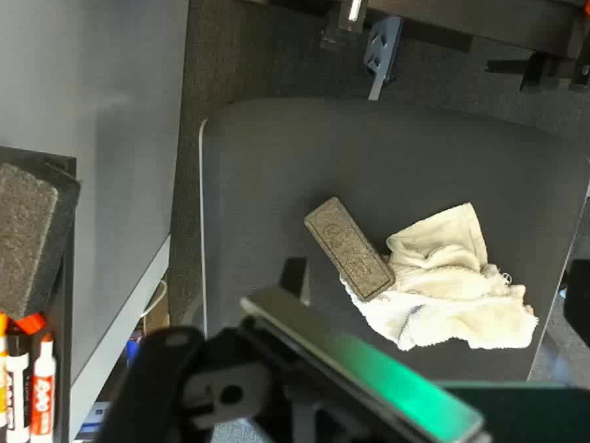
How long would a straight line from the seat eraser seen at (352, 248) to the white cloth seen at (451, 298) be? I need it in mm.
Approximately 149 mm.
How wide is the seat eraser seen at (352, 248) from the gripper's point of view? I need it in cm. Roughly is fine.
The seat eraser seen at (352, 248): about 5 cm.
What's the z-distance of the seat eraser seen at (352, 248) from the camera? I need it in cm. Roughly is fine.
It's roughly 59 cm from the lens.
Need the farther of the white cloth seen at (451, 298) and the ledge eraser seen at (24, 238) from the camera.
It would be the white cloth.
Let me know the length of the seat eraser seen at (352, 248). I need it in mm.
Roughly 133 mm.
